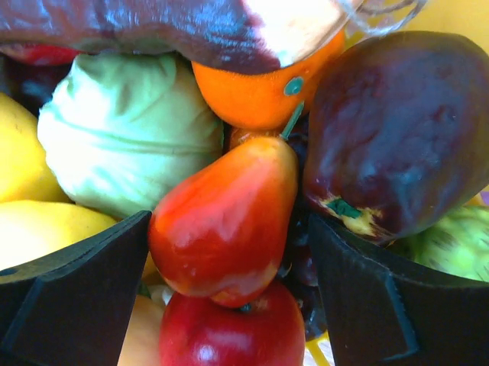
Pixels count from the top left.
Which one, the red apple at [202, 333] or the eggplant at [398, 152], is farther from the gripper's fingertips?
eggplant
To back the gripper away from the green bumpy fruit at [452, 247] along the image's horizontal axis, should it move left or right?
left
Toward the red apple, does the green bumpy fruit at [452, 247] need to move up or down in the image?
down
